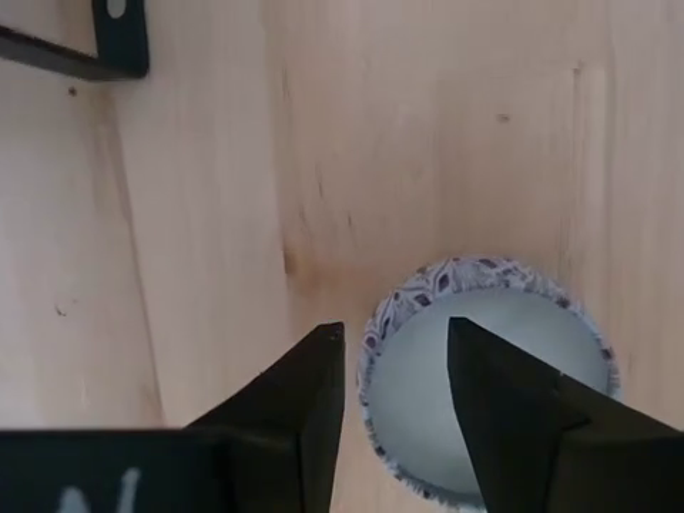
- Can you tell how far pixel <10, 309> is from the camera? Answer in a sentence.
- It's roughly 5.8 inches from the lens.
- Can you tell how far the small patterned candle tin @ <413, 382> is from the camera? Answer in a sentence.
- It's roughly 4.5 inches from the lens.
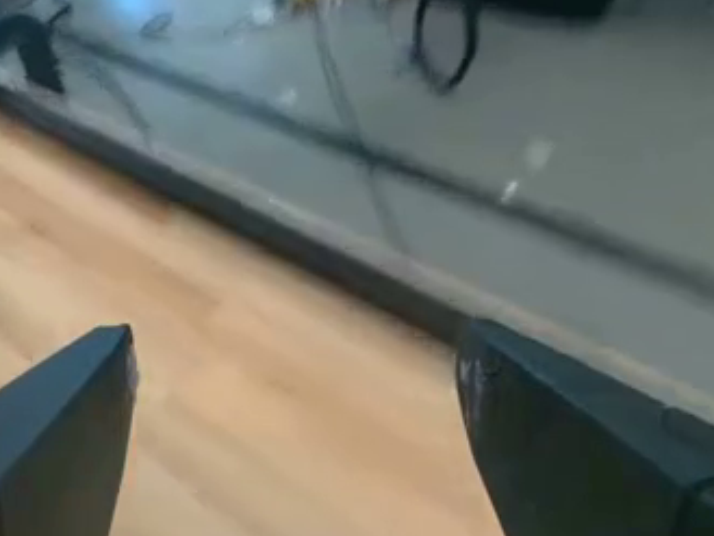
- Can you tell how far the black frame rail @ <196, 189> is from the camera? Answer in a sentence.
- It's roughly 17.5 inches from the lens.
- Can you tell how far pixel <352, 46> is from the camera? Answer in a sentence.
- It's roughly 94.7 inches from the lens.
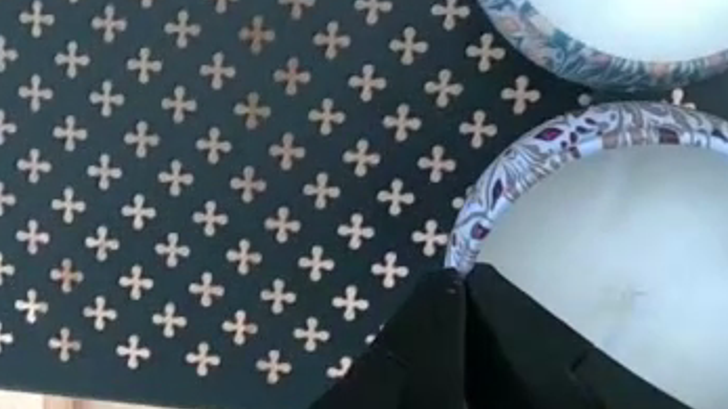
- Can you tell how far pixel <246, 334> is from the camera? Answer in a sentence.
- It's roughly 5.9 inches from the lens.
- Can you tell how far pixel <598, 135> is from the camera? Answer in a sentence.
- It's roughly 3.9 inches from the lens.
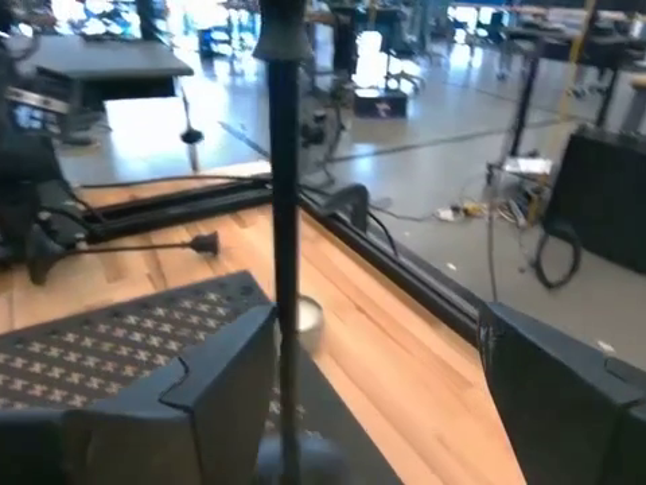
- Can you tell how far the stem @ <284, 291> is from the camera? Answer in a sentence.
- It's roughly 4.2 inches from the lens.
- Can you tell how far pixel <528, 284> is from the camera? Answer in a sentence.
- It's roughly 81.7 inches from the lens.
